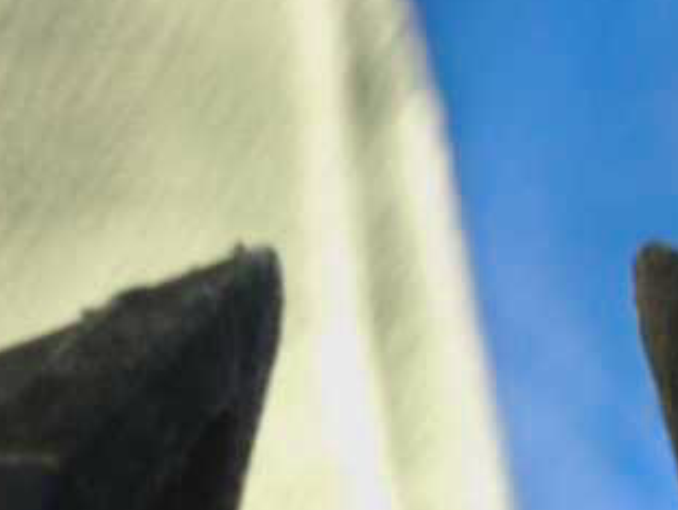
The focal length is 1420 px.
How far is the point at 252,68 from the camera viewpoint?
26.8 centimetres

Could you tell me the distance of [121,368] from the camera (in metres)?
0.108

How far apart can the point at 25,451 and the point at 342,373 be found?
189 millimetres

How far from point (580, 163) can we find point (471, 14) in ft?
0.123

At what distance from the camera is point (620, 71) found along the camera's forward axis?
285 millimetres

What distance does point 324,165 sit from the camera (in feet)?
0.903

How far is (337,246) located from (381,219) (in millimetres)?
10

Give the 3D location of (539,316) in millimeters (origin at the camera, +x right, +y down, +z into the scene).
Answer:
(41, 12, 287)

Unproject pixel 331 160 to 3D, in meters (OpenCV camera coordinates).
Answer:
(-0.001, -0.018, 0.275)

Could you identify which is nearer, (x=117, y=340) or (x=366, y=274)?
(x=117, y=340)

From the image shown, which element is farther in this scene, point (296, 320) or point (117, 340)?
point (296, 320)

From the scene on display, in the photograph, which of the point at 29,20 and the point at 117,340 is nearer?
the point at 117,340

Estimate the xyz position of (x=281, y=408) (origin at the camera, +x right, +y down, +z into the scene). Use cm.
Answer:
(-1.1, 3.0, 27.7)

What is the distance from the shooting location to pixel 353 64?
0.273 m

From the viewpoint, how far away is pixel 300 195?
0.901ft

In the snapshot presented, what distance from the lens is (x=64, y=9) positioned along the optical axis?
0.261 m

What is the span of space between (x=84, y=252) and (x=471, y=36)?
0.086m

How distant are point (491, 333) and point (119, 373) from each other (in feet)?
0.606

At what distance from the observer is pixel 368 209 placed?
0.278m

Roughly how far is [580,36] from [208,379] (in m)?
0.180

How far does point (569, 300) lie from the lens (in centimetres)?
28.8
